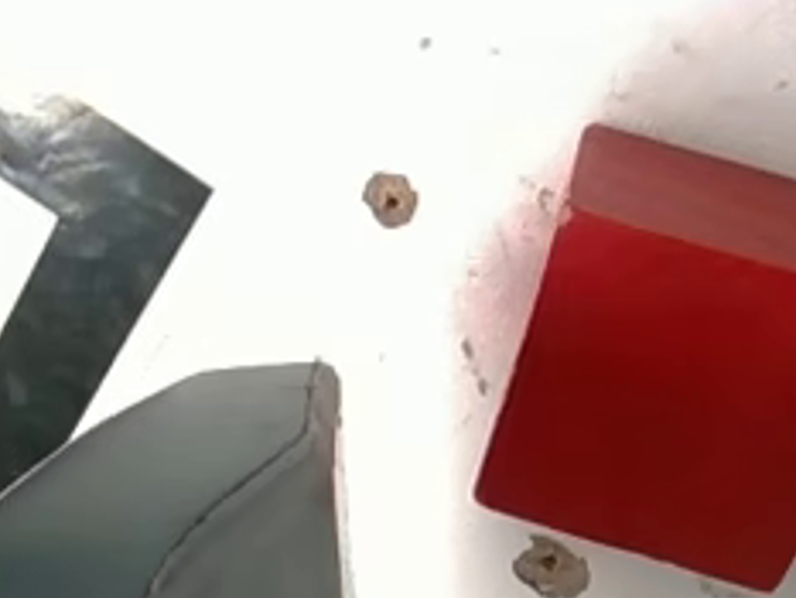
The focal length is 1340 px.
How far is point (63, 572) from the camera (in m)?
0.09
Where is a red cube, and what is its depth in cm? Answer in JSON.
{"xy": [722, 309], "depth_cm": 14.9}
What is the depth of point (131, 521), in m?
0.10
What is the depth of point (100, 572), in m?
0.09
